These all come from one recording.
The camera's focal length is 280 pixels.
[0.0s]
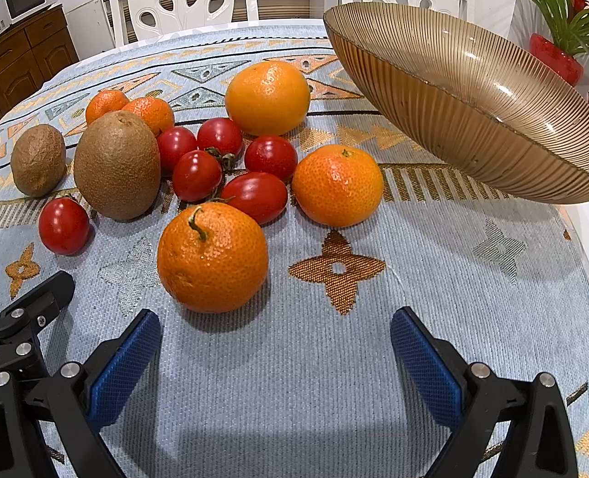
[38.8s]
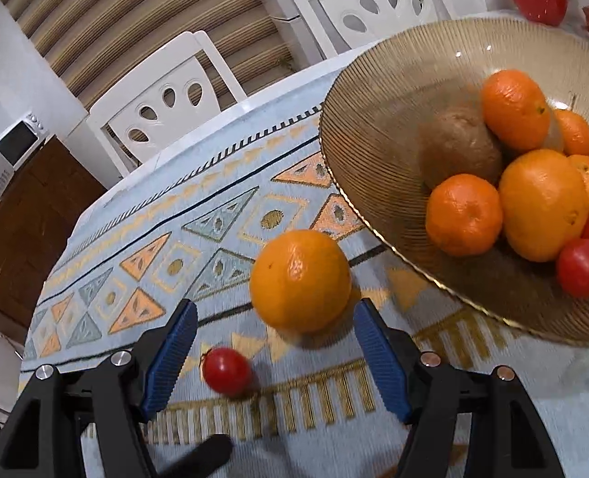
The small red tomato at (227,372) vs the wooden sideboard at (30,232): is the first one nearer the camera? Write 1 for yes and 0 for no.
1
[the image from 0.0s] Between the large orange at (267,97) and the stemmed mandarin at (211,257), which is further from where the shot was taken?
The large orange.
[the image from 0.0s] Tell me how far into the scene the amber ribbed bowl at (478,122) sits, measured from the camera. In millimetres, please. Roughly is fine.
89 mm.
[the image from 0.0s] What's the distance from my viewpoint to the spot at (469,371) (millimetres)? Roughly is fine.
64 mm.
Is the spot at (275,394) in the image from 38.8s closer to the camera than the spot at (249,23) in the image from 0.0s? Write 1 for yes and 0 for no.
1
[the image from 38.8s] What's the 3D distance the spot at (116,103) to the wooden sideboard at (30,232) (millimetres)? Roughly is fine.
1005 mm.
